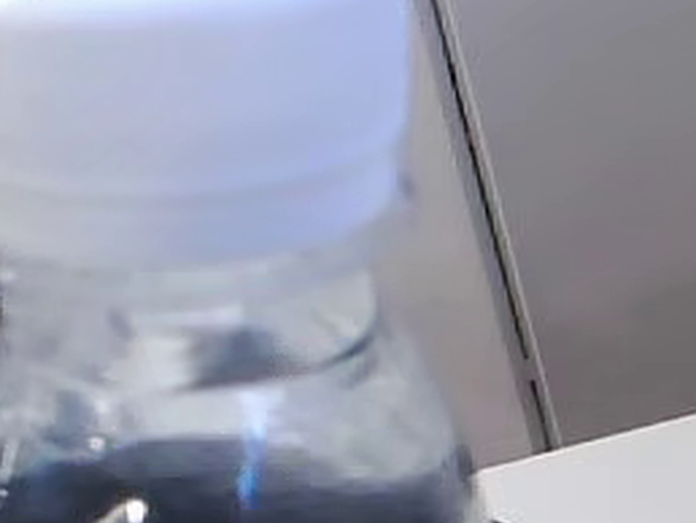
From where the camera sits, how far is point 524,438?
1.343 meters

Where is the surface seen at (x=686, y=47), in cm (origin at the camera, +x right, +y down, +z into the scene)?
(29.5, -18.7, 121.4)

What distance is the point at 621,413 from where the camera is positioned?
1362mm

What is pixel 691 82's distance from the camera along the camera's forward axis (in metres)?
1.229

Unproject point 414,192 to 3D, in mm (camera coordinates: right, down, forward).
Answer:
(59, -62, 1220)

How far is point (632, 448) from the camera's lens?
0.764 metres

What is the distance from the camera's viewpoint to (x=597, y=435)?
1365 mm

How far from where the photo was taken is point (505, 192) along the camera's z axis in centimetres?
123.7

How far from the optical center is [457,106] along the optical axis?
1198mm

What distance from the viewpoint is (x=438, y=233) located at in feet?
4.064

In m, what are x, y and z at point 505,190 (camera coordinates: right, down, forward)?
(0.143, -0.065, 1.236)

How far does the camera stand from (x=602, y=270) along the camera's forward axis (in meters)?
1.293
